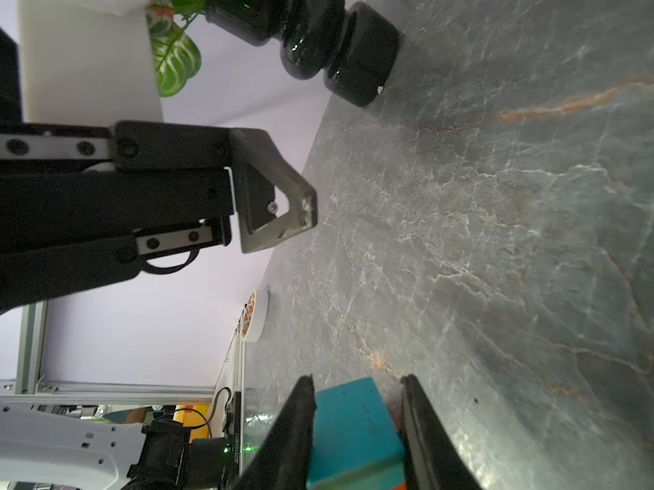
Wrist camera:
Q1. Give me the range from the camera to the teal triangle at pixel (354, 418).
Options: 4.4 centimetres | 9.6 centimetres | 21.1 centimetres | 2.0 centimetres
A1. 9.6 centimetres

Q2. Give me the range from the camera to point (108, 438).
Options: 23.1 centimetres | 38.3 centimetres | 63.4 centimetres | 13.9 centimetres
A2. 38.3 centimetres

Q3. Give me the range from the camera to point (281, 103).
Options: 128.5 centimetres | 81.8 centimetres | 52.0 centimetres
A3. 52.0 centimetres

Q4. Give me the range from the camera to point (538, 457).
Options: 22.0 centimetres | 9.8 centimetres | 6.5 centimetres | 14.7 centimetres
A4. 9.8 centimetres

Q5. Give me the range from the camera to point (635, 219).
Options: 4.6 centimetres | 15.9 centimetres | 8.6 centimetres | 2.5 centimetres
A5. 8.6 centimetres

